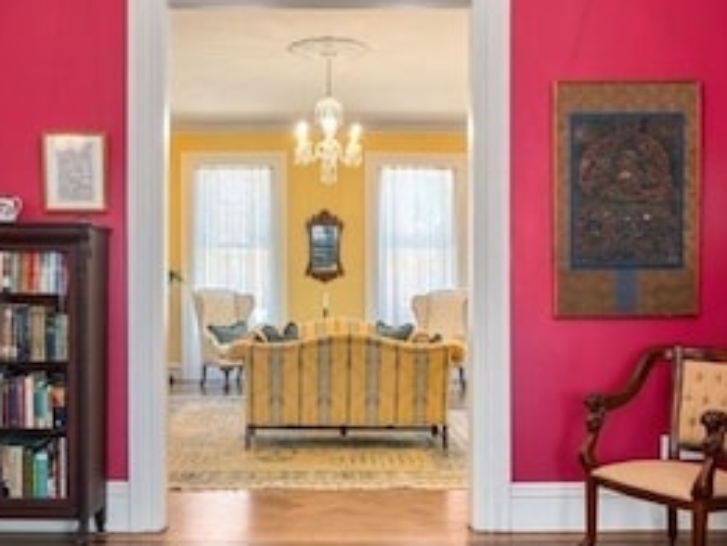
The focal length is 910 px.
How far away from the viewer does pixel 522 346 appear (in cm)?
438

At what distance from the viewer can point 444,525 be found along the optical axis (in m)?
4.36

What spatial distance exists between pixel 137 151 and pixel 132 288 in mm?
647

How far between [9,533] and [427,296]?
271 inches

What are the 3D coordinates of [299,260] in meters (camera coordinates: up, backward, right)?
(0.14, -10.79, -0.78)

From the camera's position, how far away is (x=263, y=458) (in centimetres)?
601

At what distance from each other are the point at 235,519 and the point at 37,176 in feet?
6.31

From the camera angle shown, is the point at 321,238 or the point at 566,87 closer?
the point at 566,87

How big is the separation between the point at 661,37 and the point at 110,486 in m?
3.38

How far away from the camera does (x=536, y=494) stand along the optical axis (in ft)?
14.2

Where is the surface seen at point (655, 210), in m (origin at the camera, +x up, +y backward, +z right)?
(0.29, -4.40, 1.38)

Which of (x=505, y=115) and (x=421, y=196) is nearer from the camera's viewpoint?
(x=505, y=115)

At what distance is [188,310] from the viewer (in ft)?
35.0

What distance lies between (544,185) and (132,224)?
1.97 metres

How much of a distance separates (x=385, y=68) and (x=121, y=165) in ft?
14.6

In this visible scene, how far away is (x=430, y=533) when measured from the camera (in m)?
4.21

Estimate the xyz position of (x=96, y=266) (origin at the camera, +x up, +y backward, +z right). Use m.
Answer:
(0.03, -4.07, -1.22)

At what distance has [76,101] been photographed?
428 centimetres

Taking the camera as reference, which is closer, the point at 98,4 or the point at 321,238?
the point at 98,4

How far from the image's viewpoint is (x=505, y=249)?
14.3ft

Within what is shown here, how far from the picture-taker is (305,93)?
30.4ft
